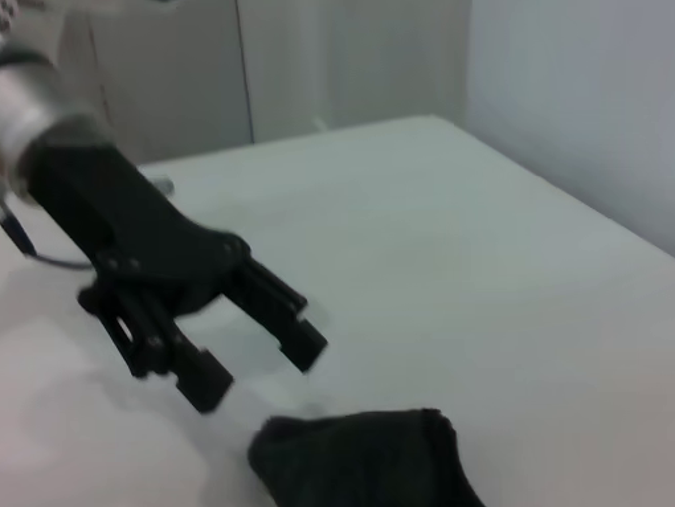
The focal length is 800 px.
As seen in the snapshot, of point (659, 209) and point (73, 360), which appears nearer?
point (73, 360)

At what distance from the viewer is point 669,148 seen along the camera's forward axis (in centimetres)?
63.4

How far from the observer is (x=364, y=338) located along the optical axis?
51.5 cm

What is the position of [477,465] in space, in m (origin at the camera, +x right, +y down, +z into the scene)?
(0.073, 0.110, 0.419)

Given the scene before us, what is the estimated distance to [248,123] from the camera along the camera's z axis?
199.2cm

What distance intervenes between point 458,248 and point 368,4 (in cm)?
71.5

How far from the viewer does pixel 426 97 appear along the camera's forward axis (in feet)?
3.60

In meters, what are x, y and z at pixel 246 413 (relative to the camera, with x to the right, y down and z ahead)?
(-0.051, 0.091, 0.458)

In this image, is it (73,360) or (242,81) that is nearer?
(73,360)

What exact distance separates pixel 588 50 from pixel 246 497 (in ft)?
1.61

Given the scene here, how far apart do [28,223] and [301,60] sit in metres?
0.95

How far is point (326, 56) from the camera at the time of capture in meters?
1.42

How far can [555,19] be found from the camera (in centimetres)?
72.6

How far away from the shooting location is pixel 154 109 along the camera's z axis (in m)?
1.86

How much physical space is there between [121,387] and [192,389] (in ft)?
0.52

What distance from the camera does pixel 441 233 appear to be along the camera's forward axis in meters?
0.63

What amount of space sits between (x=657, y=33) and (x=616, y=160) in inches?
4.52

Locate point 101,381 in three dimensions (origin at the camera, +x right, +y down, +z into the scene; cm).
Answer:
(-14.1, 7.7, 48.6)

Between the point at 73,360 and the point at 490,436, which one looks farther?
the point at 73,360

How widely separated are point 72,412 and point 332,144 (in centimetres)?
39.9

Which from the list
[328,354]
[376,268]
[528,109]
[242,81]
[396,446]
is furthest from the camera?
[242,81]

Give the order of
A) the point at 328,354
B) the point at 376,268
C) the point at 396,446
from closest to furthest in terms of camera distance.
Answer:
1. the point at 396,446
2. the point at 328,354
3. the point at 376,268

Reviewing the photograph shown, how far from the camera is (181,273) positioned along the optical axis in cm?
35.4
